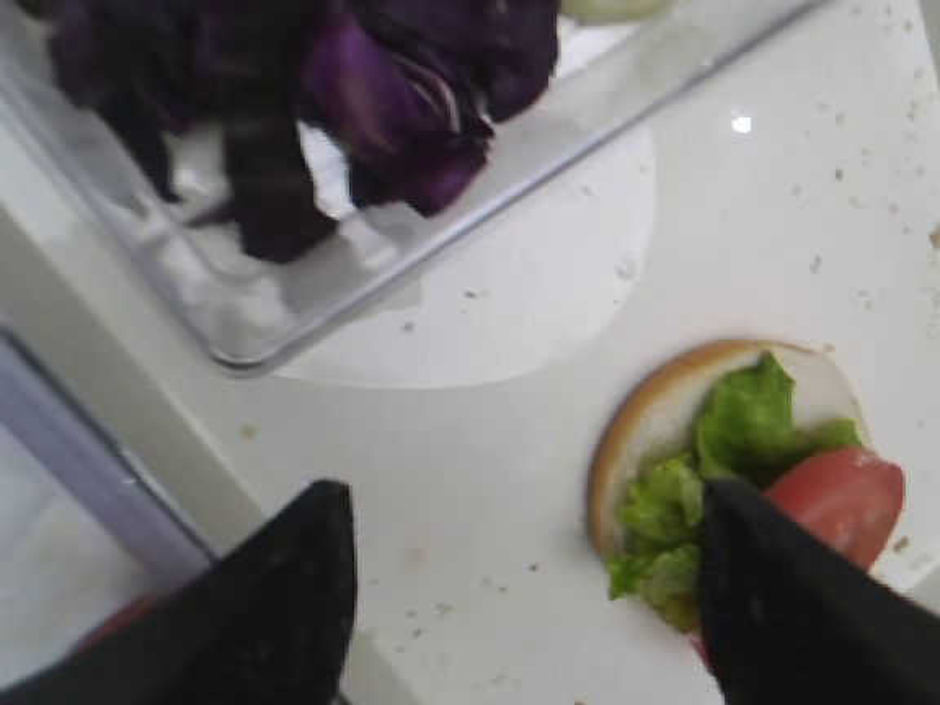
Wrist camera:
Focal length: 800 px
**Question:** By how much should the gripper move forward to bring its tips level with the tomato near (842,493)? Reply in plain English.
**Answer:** 7.5 cm from the fingertips.

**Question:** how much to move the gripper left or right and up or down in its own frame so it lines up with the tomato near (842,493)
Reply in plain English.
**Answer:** Move the gripper 8.1 cm right and 3.8 cm down.

